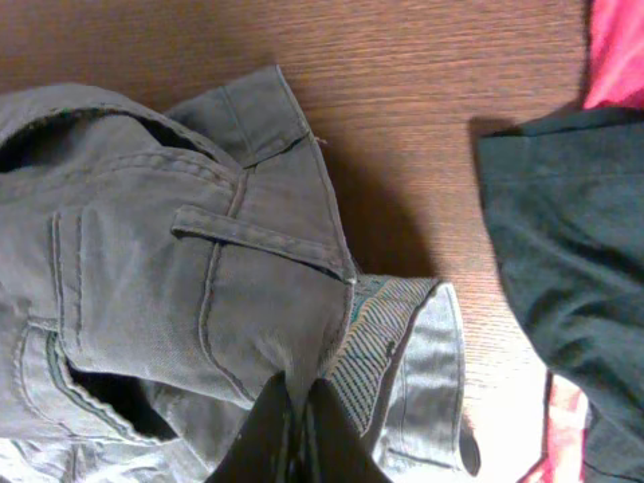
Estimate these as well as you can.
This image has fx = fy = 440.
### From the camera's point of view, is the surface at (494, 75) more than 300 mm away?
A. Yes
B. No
B.

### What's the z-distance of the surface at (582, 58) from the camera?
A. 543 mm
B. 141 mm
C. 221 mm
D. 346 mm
C.

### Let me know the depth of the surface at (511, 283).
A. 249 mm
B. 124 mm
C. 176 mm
A.

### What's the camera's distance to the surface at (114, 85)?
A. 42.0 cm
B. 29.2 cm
B.

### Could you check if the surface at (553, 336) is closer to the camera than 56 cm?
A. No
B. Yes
B.

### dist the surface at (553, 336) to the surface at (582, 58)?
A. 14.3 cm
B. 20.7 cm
A.

